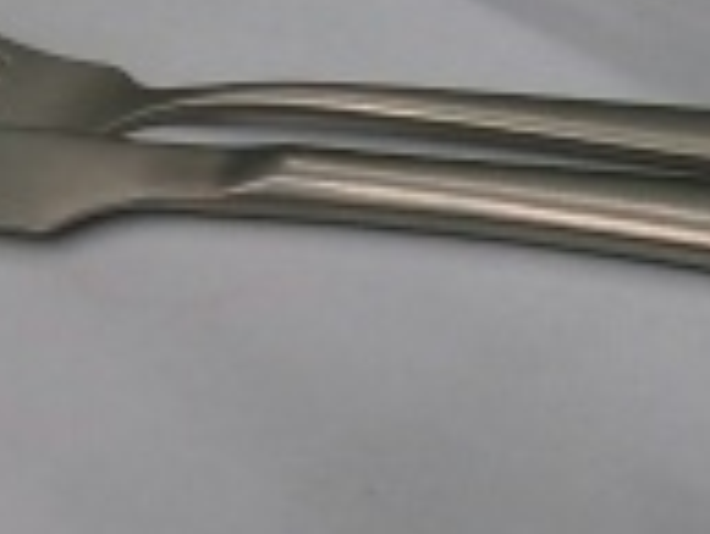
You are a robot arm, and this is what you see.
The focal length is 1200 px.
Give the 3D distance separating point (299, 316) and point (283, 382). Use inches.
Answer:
0.5 in
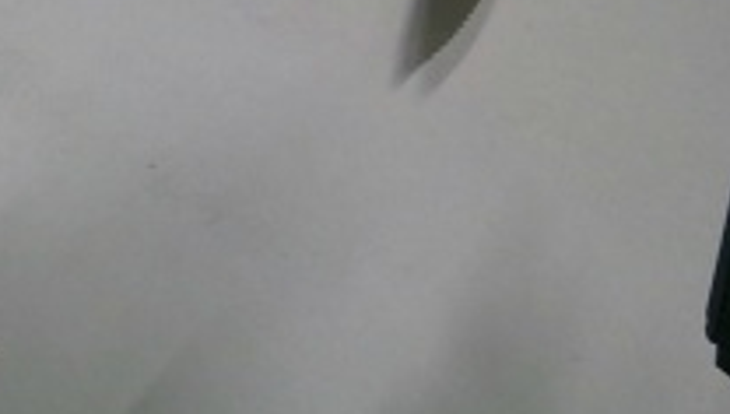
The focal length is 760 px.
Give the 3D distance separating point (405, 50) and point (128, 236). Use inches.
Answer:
3.3 in
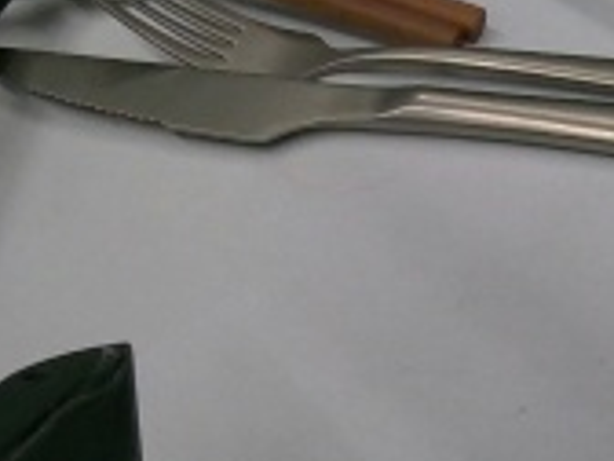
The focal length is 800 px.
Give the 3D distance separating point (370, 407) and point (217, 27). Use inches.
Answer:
4.8 in
